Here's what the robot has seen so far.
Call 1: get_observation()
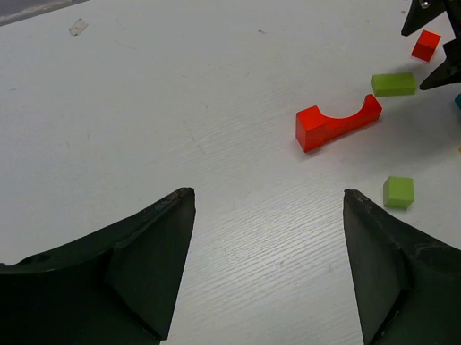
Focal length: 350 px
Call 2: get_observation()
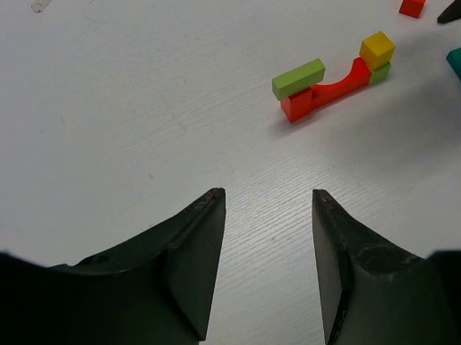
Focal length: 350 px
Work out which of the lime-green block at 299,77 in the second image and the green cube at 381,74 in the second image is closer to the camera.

The lime-green block.

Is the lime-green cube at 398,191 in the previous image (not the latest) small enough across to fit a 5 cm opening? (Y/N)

Y.

